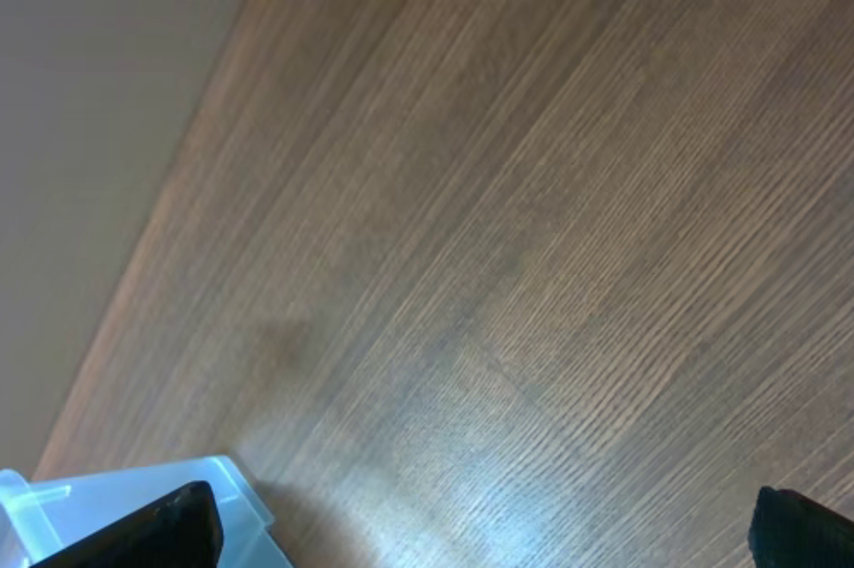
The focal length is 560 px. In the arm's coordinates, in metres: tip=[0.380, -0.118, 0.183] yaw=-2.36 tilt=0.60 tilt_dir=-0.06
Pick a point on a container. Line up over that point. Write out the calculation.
Container: at (26, 520)
Going straight down, the gripper lands at: (668, 382)
Gap right in the picture ≈ -0.299 m
Gap up in the picture ≈ -0.075 m
Picture right, in the arm's axes = (cos(yaw), sin(yaw)) = (cos(-2.36), sin(-2.36)) = (-0.710, -0.704)
Picture up, in the arm's axes = (-sin(yaw), cos(yaw)) = (0.704, -0.710)
Move = gap right * picture right + gap up * picture up = -0.299 * (-0.710, -0.704) + (-0.075) * (0.704, -0.710) = (0.159, 0.264) m
New position = tip + move = (0.380, -0.118) + (0.159, 0.264) = (0.539, 0.146) m
Distance to move = sqrt(0.159^2 + 0.264^2) = 0.308 m
Already lined up (within 0.02 m)? 0.308 >= 0.02, so no
